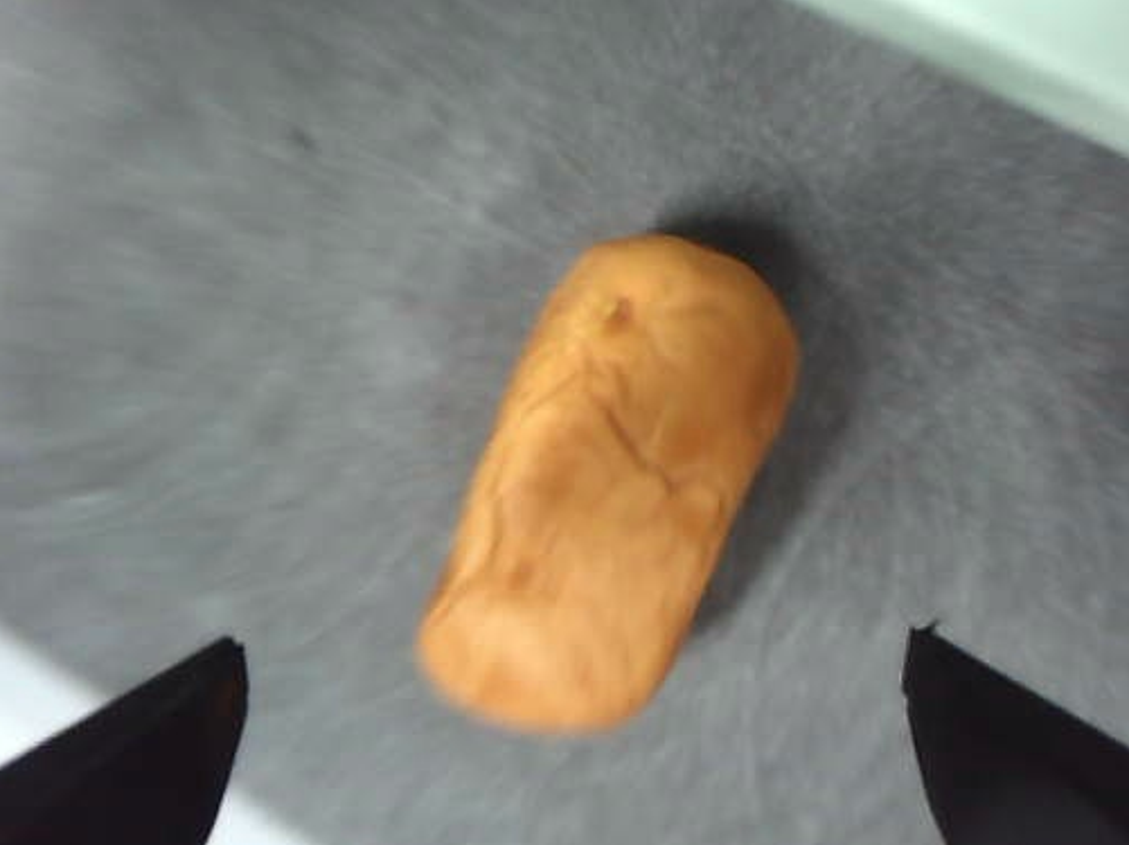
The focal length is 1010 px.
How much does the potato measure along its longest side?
I'd guess 8.9 cm.
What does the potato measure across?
The potato: about 4.3 cm.
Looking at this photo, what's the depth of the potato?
About 16.5 cm from the camera.
